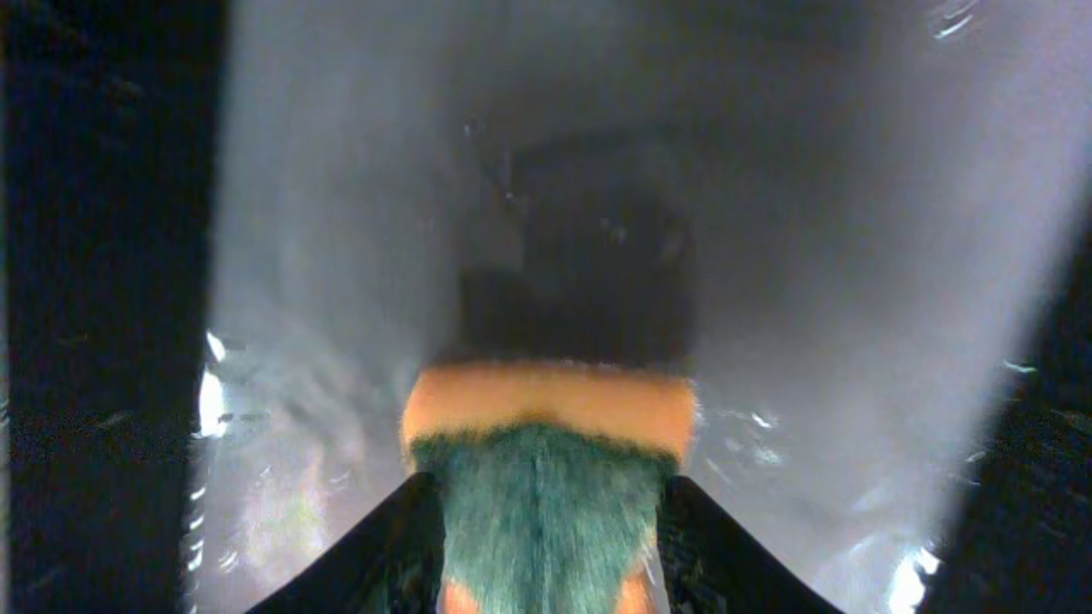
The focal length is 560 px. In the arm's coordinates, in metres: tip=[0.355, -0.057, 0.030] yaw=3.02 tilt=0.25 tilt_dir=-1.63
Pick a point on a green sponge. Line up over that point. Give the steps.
Green sponge: pixel (551, 492)
Going straight down, the gripper lands at: (545, 473)
Offset right in the picture: about 0.001 m
Offset up in the picture: about -0.004 m
Picture right, in the arm's axes = (cos(yaw), sin(yaw)) = (cos(3.02), sin(3.02)) = (-0.993, 0.121)
Picture up, in the arm's axes = (-sin(yaw), cos(yaw)) = (-0.121, -0.993)
Move = offset right * picture right + offset up * picture up = 0.001 * (-0.993, 0.121) + (-0.004) * (-0.121, -0.993) = (-0.001, 0.004) m
Target = tip + move = (0.355, -0.057) + (-0.001, 0.004) = (0.354, -0.053) m
Length of the move = sqrt((-0.001)^2 + 0.004^2) = 0.004 m
Lined up before the move (within 0.02 m)? 0.004 < 0.02, so yes
